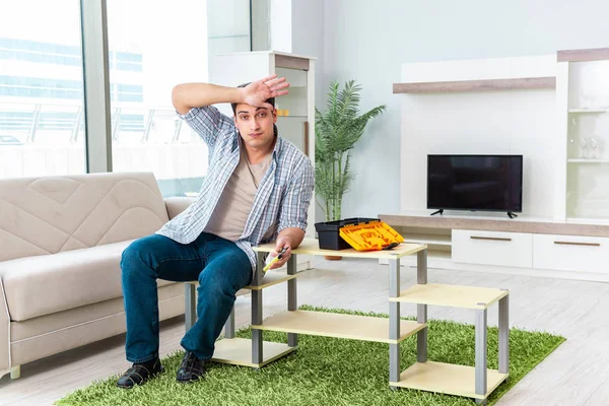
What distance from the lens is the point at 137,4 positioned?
529 centimetres

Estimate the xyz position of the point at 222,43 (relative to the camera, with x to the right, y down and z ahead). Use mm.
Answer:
(-670, -1310, 6266)

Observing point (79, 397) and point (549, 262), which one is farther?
point (549, 262)

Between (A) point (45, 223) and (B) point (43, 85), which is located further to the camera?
(B) point (43, 85)

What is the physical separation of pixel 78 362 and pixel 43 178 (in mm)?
1024

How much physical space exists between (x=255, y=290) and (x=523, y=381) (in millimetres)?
1170

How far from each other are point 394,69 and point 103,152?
297 cm

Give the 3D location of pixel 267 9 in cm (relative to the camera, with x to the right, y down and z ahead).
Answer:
(-33, -170, 673)

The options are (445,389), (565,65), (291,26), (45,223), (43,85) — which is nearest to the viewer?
(445,389)

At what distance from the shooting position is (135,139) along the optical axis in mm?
5258

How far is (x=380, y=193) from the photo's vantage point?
700cm

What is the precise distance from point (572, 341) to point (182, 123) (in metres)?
3.20

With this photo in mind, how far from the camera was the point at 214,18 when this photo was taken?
6.17 metres

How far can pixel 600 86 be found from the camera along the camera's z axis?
5492 millimetres

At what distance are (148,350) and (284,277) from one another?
0.69 m

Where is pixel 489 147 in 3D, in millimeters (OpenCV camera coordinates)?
(1501, -448, 6195)

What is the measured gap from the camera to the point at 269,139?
10.8ft

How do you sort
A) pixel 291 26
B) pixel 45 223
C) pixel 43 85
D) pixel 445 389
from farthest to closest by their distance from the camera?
pixel 291 26 > pixel 43 85 > pixel 45 223 > pixel 445 389

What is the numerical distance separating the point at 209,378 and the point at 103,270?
31.7 inches

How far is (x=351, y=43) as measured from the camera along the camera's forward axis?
703 cm

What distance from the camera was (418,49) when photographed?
6672 mm

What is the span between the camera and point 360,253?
3.01 meters

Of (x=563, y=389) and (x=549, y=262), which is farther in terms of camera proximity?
(x=549, y=262)
